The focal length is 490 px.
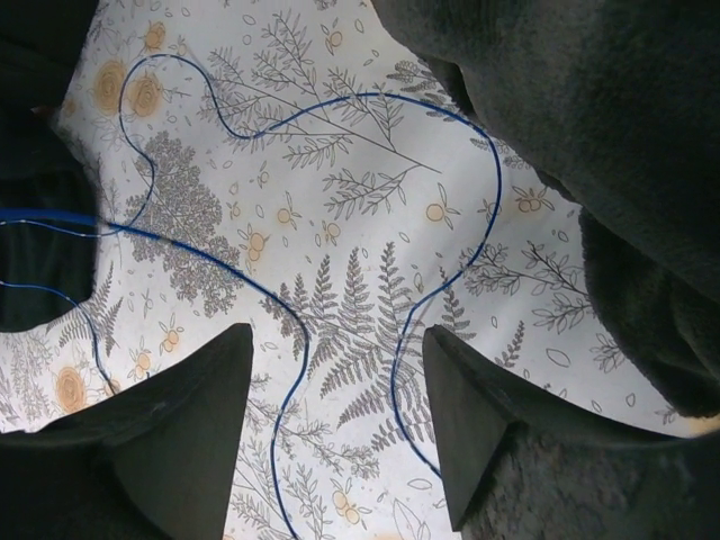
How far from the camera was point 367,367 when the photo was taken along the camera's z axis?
25.0 centimetres

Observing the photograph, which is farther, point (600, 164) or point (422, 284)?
point (422, 284)

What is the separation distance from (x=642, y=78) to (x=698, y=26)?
12mm

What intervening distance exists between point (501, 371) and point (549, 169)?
0.055 meters

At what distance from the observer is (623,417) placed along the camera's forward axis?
196 millimetres

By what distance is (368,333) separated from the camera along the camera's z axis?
249 mm

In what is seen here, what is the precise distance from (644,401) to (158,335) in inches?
11.11

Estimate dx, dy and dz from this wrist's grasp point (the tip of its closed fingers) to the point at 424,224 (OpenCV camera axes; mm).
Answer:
(38, -42, 85)

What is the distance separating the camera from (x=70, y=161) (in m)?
0.345

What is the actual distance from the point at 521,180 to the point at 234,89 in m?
0.177

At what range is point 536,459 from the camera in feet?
0.212

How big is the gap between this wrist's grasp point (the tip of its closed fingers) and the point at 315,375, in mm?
124

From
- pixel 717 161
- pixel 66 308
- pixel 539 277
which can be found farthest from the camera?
pixel 66 308

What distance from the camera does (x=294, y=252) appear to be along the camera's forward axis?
270 mm

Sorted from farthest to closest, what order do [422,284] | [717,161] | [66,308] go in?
[66,308], [422,284], [717,161]

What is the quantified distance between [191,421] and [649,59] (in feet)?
0.311

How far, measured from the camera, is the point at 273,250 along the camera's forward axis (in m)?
0.276

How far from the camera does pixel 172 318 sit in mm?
318

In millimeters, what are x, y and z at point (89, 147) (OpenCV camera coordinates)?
(-205, -92, 358)

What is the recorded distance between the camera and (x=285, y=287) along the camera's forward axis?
0.897 ft

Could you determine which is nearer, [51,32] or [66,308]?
[51,32]

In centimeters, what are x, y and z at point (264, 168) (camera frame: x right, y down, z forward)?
(-5.5, -5.8, 27.9)

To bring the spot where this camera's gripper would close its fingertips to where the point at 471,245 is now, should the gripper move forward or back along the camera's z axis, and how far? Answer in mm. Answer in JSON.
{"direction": "forward", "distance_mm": 74}

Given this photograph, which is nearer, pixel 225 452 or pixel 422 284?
pixel 225 452

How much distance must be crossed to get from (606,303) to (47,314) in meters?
0.381

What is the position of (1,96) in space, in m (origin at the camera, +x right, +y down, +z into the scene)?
(-0.255, -0.124, 0.333)

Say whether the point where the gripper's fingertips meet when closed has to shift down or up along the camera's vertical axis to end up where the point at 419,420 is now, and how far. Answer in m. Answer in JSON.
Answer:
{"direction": "down", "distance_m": 0.053}
